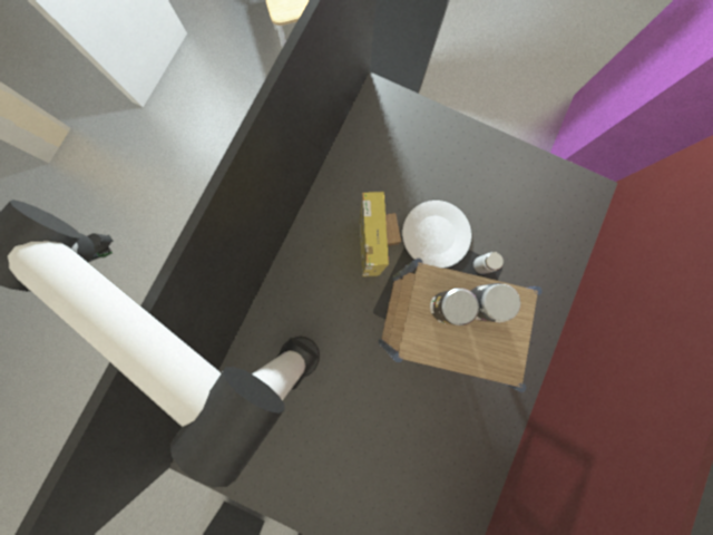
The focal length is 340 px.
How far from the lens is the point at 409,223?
1211mm

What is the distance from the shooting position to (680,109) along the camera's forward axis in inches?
50.75

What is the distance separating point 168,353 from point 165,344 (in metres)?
0.016

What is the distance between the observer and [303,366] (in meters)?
0.946

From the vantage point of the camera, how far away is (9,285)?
525 mm

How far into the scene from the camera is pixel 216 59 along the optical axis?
82.61 inches

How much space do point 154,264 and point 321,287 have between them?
4.160ft

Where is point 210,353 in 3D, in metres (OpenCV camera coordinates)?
(-0.431, 0.254, 0.999)

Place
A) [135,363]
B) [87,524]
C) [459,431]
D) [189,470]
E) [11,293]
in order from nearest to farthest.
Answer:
[189,470] → [135,363] → [87,524] → [459,431] → [11,293]

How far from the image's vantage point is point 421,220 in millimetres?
1224

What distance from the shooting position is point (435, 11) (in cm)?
150.2

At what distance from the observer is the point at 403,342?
777 mm

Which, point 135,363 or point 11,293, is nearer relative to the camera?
point 135,363

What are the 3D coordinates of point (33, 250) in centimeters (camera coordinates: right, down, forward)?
(-49.0, -2.6, 51.7)

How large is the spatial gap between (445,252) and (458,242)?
6.0cm

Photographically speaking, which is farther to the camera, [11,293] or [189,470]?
[11,293]

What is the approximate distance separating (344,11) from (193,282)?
0.732 metres

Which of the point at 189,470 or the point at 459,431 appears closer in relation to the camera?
the point at 189,470

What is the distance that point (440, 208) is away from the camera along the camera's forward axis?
1.224 m

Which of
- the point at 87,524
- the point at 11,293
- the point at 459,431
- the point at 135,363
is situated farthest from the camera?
the point at 11,293

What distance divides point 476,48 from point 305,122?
1832 millimetres

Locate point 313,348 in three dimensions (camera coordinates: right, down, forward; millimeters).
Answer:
(-142, 268, 1129)

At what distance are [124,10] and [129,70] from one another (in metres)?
0.277
